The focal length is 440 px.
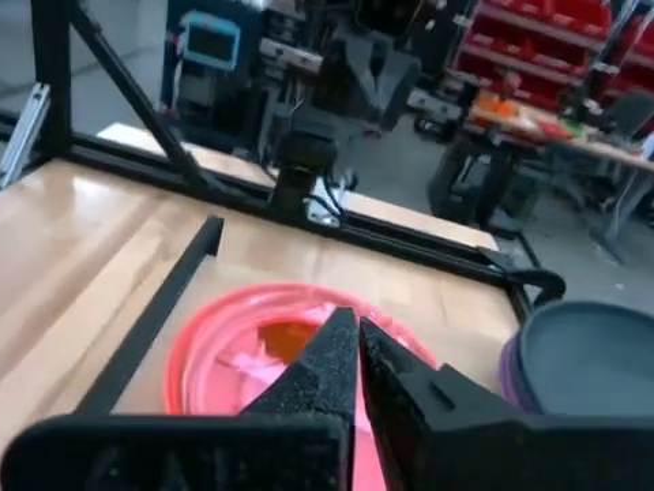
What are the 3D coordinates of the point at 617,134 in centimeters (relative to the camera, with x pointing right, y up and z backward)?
(198.7, 76.0, -309.9)

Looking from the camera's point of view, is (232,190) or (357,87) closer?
(357,87)

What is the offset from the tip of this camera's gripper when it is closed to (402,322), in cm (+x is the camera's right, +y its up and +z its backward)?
(5.0, -3.8, -22.0)

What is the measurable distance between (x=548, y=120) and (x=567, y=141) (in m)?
0.279

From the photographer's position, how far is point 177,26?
7.889 ft

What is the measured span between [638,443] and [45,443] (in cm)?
4.8

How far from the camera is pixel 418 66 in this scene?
1.163 feet

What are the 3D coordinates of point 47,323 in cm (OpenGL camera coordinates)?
(-26.4, -7.4, -40.2)

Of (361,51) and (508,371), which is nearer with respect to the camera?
(508,371)

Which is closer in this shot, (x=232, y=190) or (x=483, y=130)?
(x=232, y=190)

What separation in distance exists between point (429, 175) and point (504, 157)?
0.719 metres

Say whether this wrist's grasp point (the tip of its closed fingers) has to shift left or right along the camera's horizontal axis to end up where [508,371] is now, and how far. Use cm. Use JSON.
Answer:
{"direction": "right", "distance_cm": 9.8}

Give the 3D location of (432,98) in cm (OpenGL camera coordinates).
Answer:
(8.7, 12.1, -37.0)

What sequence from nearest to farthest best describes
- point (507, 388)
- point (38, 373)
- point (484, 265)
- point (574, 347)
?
point (507, 388) < point (574, 347) < point (38, 373) < point (484, 265)

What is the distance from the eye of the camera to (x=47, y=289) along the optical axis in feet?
1.427

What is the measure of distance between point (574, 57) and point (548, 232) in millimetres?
1430

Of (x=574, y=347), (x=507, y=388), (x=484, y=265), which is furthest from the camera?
(x=484, y=265)

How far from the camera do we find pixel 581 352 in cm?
30.7

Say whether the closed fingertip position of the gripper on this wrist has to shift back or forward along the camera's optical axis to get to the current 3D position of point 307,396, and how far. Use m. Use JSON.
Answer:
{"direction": "back", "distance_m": 0.046}

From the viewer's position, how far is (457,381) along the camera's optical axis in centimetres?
6.8

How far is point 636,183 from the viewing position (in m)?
3.262

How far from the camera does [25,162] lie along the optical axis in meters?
0.598

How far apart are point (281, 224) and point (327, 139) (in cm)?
14.9

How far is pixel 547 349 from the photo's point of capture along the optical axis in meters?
0.298

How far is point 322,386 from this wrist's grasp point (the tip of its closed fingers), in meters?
0.043

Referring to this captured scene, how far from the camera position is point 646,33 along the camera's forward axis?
351.4 cm

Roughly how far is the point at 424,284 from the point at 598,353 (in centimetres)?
34.4
